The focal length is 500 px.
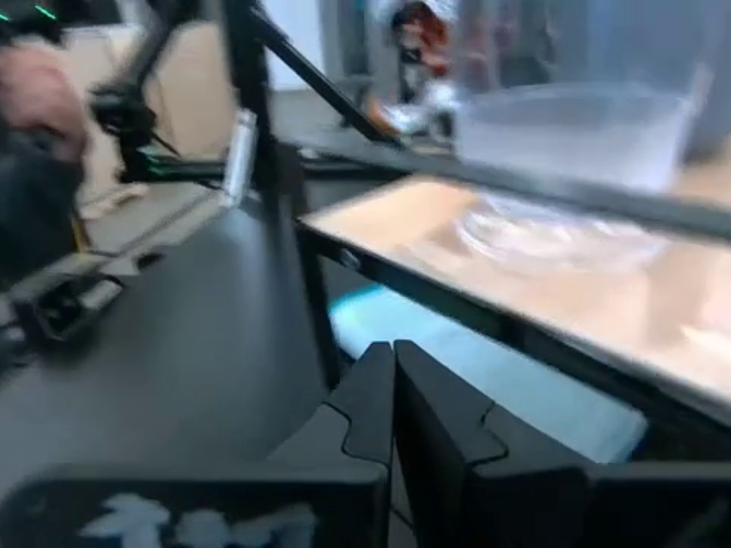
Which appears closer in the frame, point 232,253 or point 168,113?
point 232,253

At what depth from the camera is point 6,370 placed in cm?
36.5

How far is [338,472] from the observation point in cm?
3.5

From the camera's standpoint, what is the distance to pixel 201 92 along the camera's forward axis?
357.1 centimetres

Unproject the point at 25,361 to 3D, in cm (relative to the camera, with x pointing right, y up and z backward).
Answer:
(-26.9, -6.9, -37.2)

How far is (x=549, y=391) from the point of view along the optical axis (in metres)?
0.29

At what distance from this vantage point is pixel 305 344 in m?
0.37

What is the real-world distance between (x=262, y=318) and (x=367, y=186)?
34.6cm

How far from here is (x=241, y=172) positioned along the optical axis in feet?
2.27

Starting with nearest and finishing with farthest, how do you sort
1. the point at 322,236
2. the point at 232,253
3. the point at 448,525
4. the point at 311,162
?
the point at 448,525 < the point at 322,236 < the point at 232,253 < the point at 311,162

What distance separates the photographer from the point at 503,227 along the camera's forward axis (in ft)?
0.58

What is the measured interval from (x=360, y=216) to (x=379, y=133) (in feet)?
1.80

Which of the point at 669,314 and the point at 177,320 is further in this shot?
the point at 177,320

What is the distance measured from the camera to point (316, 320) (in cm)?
22.3

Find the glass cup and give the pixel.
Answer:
[568,152]

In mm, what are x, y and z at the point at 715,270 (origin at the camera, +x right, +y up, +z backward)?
(97, 1, -140)

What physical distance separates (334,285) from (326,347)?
22.0 centimetres

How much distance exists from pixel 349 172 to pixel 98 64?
2.93 m
